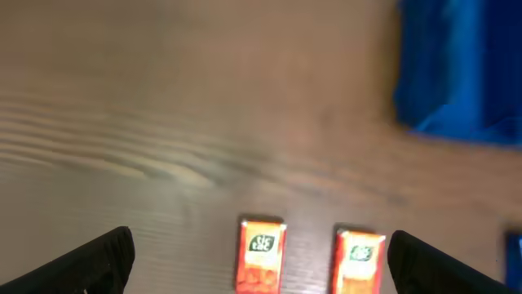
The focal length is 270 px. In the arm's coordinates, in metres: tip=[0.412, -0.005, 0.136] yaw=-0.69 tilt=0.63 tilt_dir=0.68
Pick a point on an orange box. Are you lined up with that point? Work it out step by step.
Orange box: pixel (262, 235)
Going straight down, the gripper lands at: (241, 210)
Gap right in the image: about 0.018 m
Gap up in the image: about -0.020 m
Image right, in the arm's axes = (cos(yaw), sin(yaw)) = (cos(-0.69), sin(-0.69)) = (0.771, -0.637)
Image up, in the arm's axes = (-sin(yaw), cos(yaw)) = (0.637, 0.771)
Move = gap right * image right + gap up * image up = 0.018 * (0.771, -0.637) + (-0.020) * (0.637, 0.771) = (0.001, -0.027) m
Goal = tip + move = (0.412, -0.005) + (0.001, -0.027) = (0.413, -0.032) m
Length of the move = sqrt(0.001^2 + (-0.027)^2) = 0.027 m
Lined up (within 0.02 m)? 0.027 >= 0.02, so no
